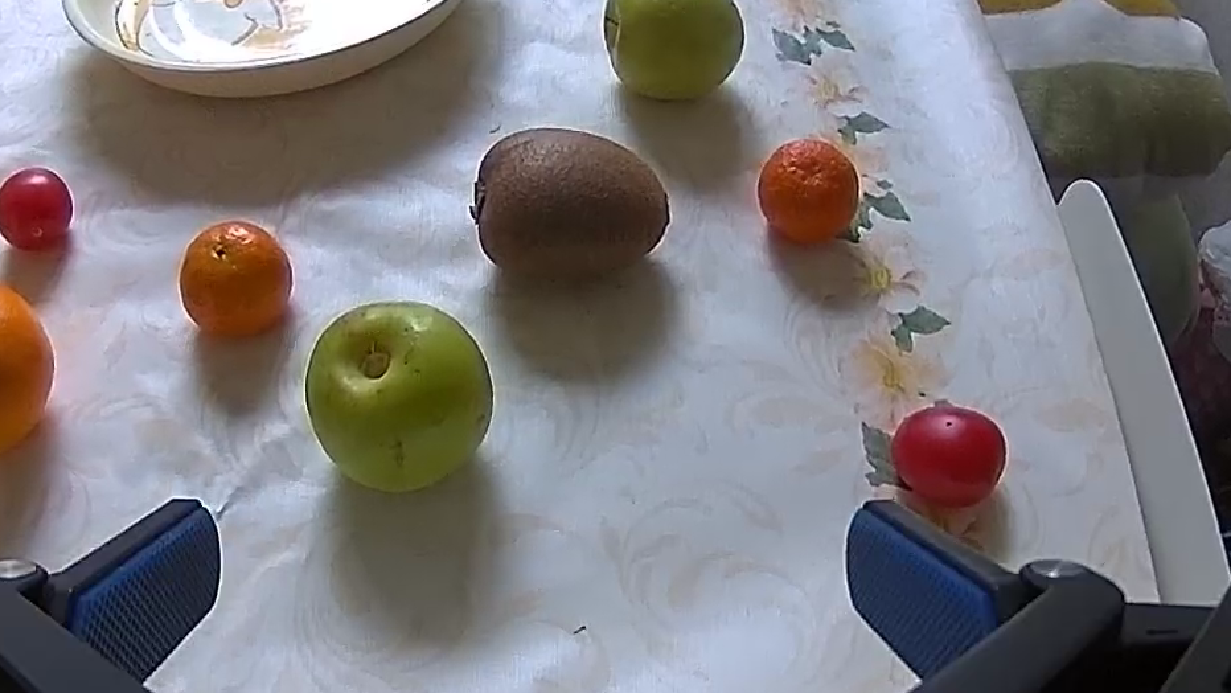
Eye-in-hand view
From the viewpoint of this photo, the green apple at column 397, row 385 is 25.6 cm away.
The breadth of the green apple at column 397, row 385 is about 5.0 cm.
